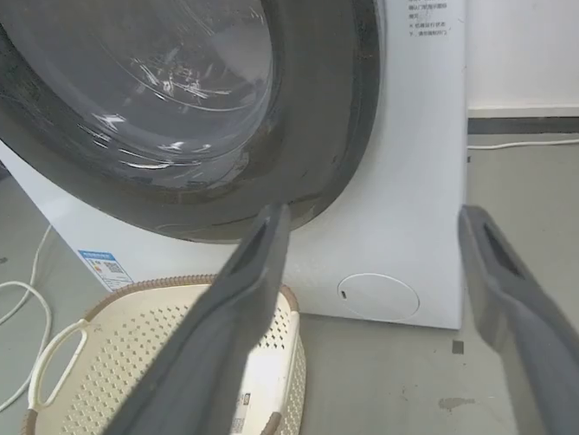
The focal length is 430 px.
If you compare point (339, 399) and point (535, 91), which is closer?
point (339, 399)

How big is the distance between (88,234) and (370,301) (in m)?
0.437

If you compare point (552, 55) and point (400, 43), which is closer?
point (400, 43)

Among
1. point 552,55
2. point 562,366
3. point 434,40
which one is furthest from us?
point 552,55

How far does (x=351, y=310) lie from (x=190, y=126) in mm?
337

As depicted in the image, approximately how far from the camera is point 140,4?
1.408ft

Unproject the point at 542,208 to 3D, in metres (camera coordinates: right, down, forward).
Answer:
(0.469, -0.015, 0.731)

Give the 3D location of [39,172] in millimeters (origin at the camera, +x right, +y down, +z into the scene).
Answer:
(-304, -57, 567)

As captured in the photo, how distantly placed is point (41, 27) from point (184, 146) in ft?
0.624

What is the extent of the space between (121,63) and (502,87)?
74.1 centimetres

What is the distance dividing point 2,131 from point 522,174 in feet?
2.790

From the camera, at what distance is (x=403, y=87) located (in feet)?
1.160

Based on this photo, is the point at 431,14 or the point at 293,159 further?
the point at 293,159

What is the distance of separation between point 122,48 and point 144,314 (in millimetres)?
370

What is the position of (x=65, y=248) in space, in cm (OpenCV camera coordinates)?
(-49.0, 6.6, 102.5)

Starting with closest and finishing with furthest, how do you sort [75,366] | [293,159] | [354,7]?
[354,7] → [293,159] → [75,366]

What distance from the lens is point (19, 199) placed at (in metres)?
1.254

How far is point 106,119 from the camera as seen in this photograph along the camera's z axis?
1.738 feet

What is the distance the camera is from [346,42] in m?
0.293

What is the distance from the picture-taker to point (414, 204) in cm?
44.4

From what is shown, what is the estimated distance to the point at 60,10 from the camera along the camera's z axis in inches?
18.19

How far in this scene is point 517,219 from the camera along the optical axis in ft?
2.398

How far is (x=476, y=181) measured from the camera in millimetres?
827
